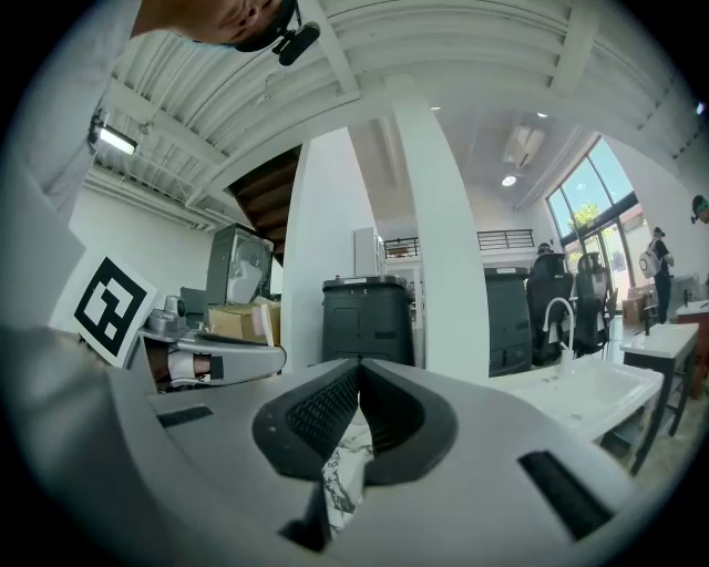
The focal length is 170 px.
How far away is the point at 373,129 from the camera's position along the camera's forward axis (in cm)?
257.6

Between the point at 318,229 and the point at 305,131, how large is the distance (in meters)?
0.94

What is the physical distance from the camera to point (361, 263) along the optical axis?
2087 mm

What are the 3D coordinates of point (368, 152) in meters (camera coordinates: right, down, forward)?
(0.192, -2.731, 3.152)

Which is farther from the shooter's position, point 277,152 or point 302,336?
point 277,152

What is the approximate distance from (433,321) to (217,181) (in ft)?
8.72

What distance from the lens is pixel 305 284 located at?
3.682 feet

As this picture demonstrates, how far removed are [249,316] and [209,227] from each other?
283.7 cm

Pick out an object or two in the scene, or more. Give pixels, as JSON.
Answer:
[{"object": "marble sink counter", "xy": [341, 480]}]

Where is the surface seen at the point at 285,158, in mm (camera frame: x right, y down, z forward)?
(-878, -1404, 1644)

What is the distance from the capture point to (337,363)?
3.72 inches

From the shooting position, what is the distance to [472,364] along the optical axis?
0.45m

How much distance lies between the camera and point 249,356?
11.9cm

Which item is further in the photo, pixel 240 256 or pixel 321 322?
pixel 240 256

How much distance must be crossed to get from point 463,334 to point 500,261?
6165 mm

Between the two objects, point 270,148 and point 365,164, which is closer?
point 270,148

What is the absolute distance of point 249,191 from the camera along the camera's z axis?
1.91m

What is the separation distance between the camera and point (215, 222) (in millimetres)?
2325
